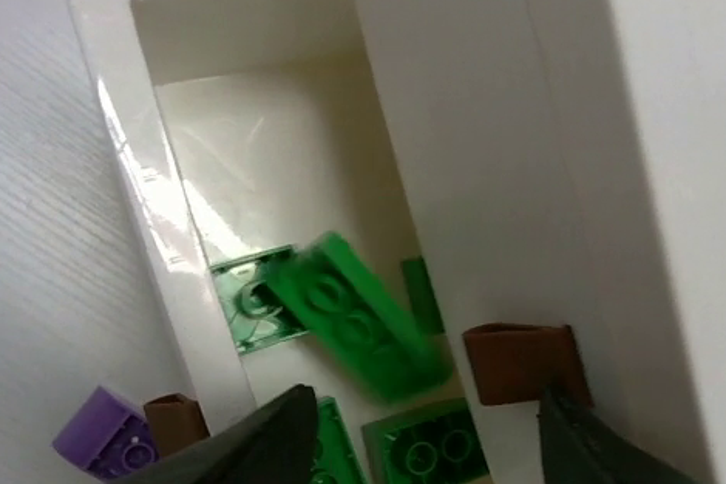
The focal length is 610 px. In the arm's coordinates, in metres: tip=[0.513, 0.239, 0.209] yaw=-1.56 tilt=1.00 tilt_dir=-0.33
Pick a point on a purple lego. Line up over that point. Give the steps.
Purple lego: pixel (104, 439)
Spot straight below the gripper: (317, 380)
Gap right in the picture ≈ -0.075 m
Gap up in the picture ≈ -0.028 m
Picture right, in the arm's axes = (cos(yaw), sin(yaw)) = (cos(-1.56), sin(-1.56)) = (0.011, -1.000)
Picture up, in the arm's axes = (-sin(yaw), cos(yaw)) = (1.000, 0.011)
Move = gap right · picture right + gap up · picture up = -0.075 · (0.011, -1.000) + (-0.028) · (1.000, 0.011) = (-0.029, 0.075) m
Goal = tip + move = (0.513, 0.239) + (-0.029, 0.075) = (0.484, 0.314) m
Length of the move = √((-0.029)² + 0.075²) = 0.080 m
Lined up before moving (within 0.02 m)? 0.080 ≥ 0.02, so no
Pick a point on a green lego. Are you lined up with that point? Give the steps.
Green lego: pixel (424, 450)
Spot straight below the gripper: (317, 380)
Gap right in the picture ≈ 0.040 m
Gap up in the picture ≈ -0.027 m
Picture right, in the arm's axes = (cos(yaw), sin(yaw)) = (cos(-1.56), sin(-1.56)) = (0.011, -1.000)
Picture up, in the arm's axes = (-sin(yaw), cos(yaw)) = (1.000, 0.011)
Move = gap right · picture right + gap up · picture up = 0.040 · (0.011, -1.000) + (-0.027) · (1.000, 0.011) = (-0.027, -0.040) m
Goal = tip + move = (0.513, 0.239) + (-0.027, -0.040) = (0.486, 0.199) m
Length of the move = √((-0.027)² + (-0.040)²) = 0.048 m
Lined up (within 0.02 m)? 0.048 ≥ 0.02, so no
